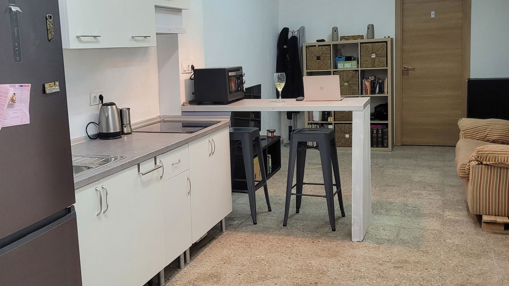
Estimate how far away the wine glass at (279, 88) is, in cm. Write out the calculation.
Edges: (279, 72), (279, 101)
Actual size ≈ 24.0 cm
Apparent size = 101 − 72 = 29 px
Focal length ≈ 570 px
Depth = focal length × actual size ÷ apparent size = 570 × 24.0 ÷ 29 = 471.7 cm
